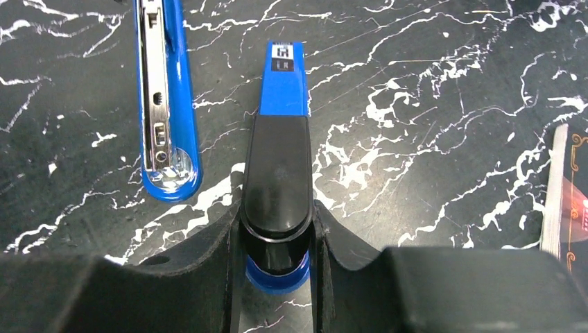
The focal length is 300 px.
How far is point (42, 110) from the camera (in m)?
0.197
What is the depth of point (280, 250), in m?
0.110
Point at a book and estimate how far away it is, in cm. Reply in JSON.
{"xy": [564, 230], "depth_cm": 22.0}
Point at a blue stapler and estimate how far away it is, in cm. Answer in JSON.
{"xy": [170, 156], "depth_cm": 17.9}
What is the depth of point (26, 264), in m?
0.033
